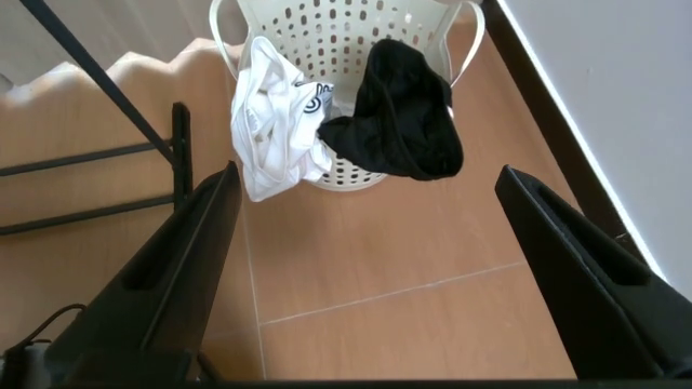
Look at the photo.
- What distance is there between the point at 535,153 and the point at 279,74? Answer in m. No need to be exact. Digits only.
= 0.73
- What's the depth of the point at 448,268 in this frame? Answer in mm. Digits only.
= 819
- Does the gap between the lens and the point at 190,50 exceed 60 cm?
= yes
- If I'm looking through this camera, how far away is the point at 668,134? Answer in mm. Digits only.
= 654
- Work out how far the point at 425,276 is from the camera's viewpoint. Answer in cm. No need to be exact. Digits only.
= 81
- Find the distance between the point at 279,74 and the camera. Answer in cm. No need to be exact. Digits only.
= 57
